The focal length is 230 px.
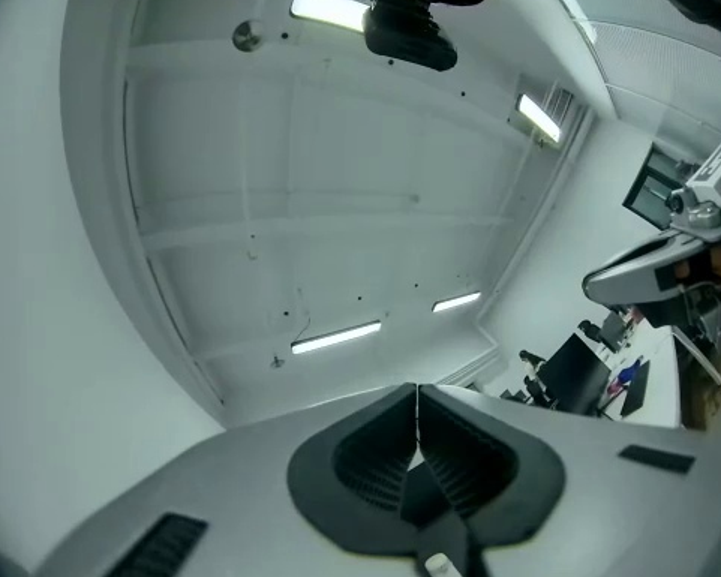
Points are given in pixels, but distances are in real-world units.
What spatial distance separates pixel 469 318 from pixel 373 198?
3895 mm

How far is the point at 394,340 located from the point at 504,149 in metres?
3.992

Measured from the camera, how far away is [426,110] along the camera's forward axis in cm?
206.5

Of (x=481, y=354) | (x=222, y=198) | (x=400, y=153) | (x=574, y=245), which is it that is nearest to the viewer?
(x=222, y=198)

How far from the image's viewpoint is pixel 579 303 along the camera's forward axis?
110.19 inches

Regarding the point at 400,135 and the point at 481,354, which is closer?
the point at 400,135

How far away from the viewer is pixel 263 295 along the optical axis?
277.8cm

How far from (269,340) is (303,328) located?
51.8 centimetres

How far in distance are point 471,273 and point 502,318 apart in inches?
50.12

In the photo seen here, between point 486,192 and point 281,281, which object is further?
point 486,192

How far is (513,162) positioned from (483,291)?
2.838 meters

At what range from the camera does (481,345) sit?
452.2 cm

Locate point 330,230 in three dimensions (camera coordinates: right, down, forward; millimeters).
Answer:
(-338, -634, 2464)

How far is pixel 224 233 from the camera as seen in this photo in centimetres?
201.6

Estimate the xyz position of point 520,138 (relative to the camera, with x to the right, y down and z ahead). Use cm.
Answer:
(244.6, -242.2, 258.6)

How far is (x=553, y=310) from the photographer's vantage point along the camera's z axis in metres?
3.262

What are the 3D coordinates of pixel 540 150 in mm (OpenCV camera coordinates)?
(3063, -2472, 2783)

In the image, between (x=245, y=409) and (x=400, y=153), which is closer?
(x=400, y=153)

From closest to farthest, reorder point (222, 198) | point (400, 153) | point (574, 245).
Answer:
point (222, 198), point (400, 153), point (574, 245)

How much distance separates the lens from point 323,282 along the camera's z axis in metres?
3.043

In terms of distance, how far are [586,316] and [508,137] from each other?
3349mm

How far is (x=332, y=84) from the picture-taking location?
1.652 metres

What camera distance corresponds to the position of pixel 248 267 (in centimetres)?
247.6
